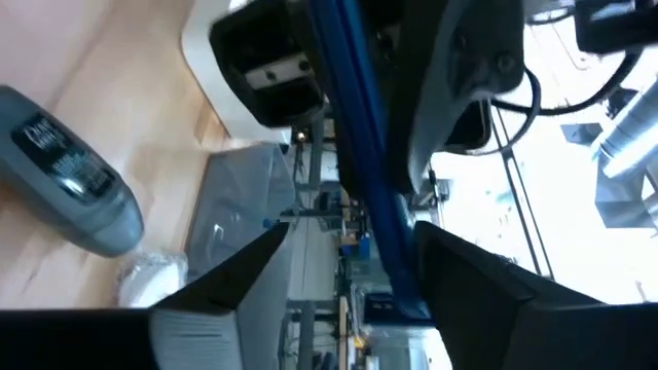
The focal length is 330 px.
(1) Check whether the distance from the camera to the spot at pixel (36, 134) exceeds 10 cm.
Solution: yes
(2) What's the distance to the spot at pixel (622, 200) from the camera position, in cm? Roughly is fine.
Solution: 266 cm
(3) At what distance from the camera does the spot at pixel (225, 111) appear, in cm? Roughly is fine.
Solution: 43 cm
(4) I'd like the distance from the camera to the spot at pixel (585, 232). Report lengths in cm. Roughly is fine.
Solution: 278 cm
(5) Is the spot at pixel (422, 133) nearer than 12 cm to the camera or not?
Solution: yes
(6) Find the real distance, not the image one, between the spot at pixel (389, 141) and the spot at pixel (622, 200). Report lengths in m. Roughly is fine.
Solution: 3.50 m
